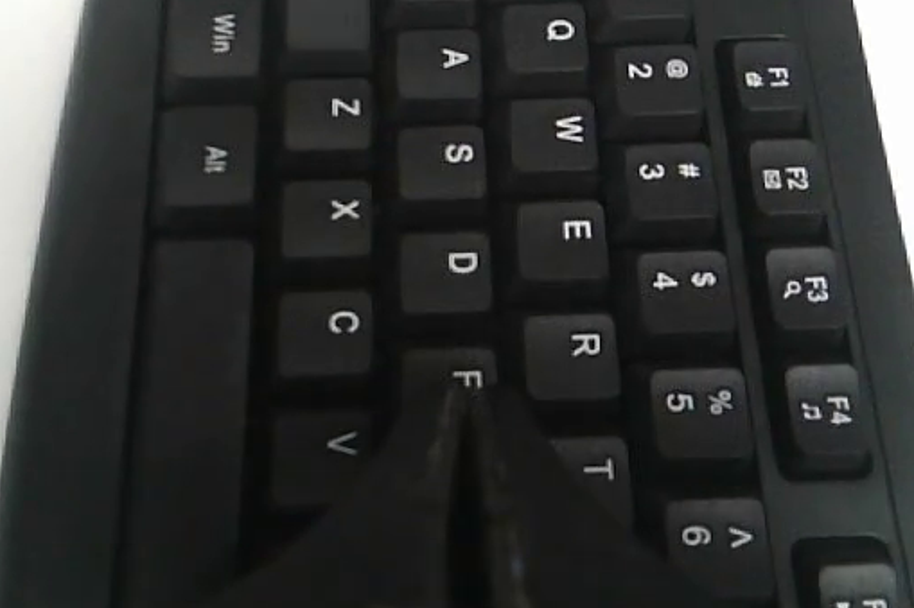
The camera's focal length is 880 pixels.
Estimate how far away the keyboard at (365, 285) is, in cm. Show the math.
Real size ≈ 14.0 cm
Edges: (33, 285), (909, 285)
Apparent size = 909 − 33 = 876 px
Distance = focal length × real size / apparent size = 880 × 14.0 / 876 = 14.1 cm
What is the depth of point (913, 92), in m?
0.171
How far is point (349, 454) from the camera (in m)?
0.130
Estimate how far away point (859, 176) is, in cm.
14.9
